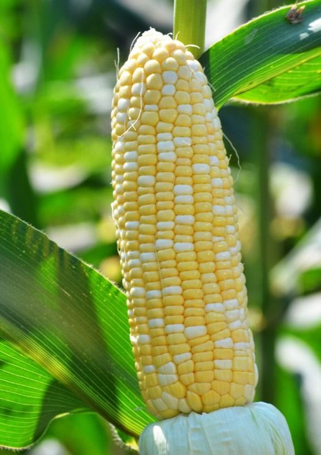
Planning a pinch grasp: is the corn cob narrower than the 3 cm finger gap?
1) No 2) Yes
=> 1)
What is the maximum extent of the corn cob?
1) 37 cm 2) 8 cm 3) 18 cm
=> 3)
